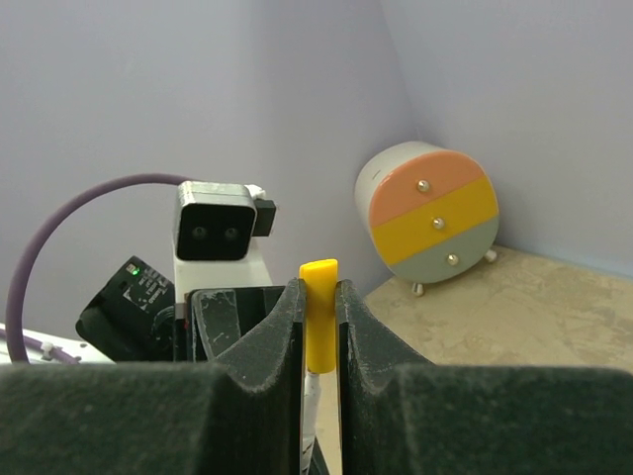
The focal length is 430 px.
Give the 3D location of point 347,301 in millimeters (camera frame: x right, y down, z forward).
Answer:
(9, 18, 117)

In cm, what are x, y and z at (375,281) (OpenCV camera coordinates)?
(13.2, 9.9, 95.4)

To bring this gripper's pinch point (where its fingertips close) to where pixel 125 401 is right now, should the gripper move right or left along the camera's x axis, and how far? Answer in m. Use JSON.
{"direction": "left", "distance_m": 0.017}

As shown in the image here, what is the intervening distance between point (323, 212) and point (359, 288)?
7.67 inches

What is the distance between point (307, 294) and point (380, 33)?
834 mm

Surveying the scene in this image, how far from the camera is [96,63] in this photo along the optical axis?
64.7 cm

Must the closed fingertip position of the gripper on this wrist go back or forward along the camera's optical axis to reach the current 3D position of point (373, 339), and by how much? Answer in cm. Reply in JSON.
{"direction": "back", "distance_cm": 5.9}

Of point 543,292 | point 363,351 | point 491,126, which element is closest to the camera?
point 363,351

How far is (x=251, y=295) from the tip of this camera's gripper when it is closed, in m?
0.098

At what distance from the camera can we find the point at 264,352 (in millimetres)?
83

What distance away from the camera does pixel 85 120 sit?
0.655 metres

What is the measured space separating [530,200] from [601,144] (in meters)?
0.175

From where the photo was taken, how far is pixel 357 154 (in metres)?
0.875

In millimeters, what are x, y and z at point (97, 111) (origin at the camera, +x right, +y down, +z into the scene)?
(-335, -193, 660)

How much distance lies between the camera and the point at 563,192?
0.691m

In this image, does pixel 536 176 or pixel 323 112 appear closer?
pixel 536 176

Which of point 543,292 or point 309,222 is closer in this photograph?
point 543,292

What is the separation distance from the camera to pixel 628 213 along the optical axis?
2.016 feet

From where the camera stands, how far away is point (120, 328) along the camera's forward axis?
11.51 inches

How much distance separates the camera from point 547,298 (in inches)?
26.74

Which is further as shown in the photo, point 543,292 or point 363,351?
point 543,292

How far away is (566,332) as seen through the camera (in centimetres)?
60.5

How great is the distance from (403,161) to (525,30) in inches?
10.27

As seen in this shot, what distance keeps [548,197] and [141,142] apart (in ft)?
2.252

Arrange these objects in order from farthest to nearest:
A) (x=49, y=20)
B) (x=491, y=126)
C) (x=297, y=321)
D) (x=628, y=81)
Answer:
(x=491, y=126), (x=49, y=20), (x=628, y=81), (x=297, y=321)

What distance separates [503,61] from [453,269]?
35.8cm

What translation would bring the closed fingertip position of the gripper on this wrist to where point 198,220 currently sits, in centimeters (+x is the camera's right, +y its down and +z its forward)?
(-6.7, -2.7, 8.7)
